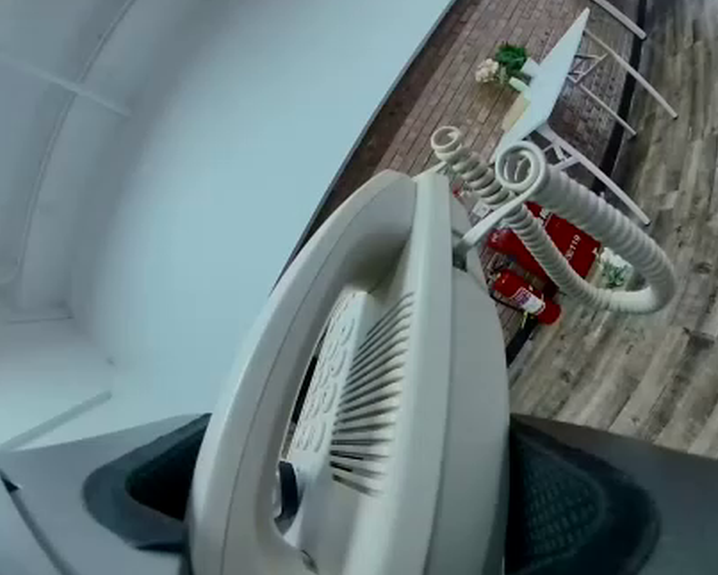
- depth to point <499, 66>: 46.7 inches
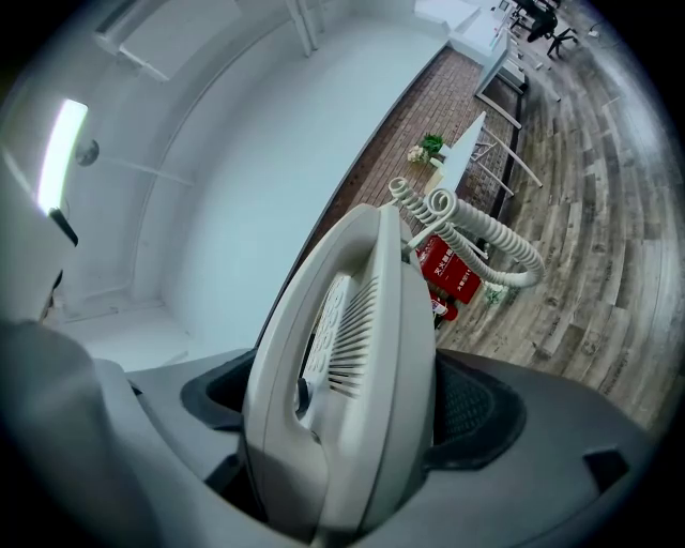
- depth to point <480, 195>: 47.2 inches
